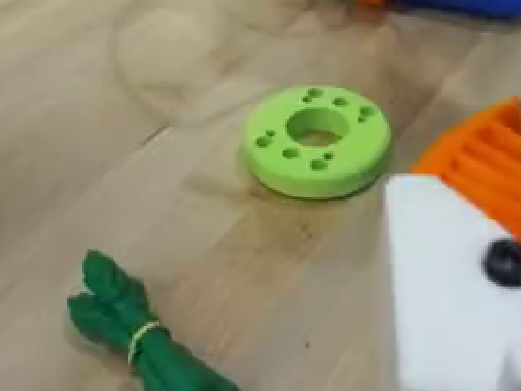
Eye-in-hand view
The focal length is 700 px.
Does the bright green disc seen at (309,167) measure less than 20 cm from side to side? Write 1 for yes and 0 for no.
1
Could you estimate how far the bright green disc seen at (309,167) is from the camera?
39 cm
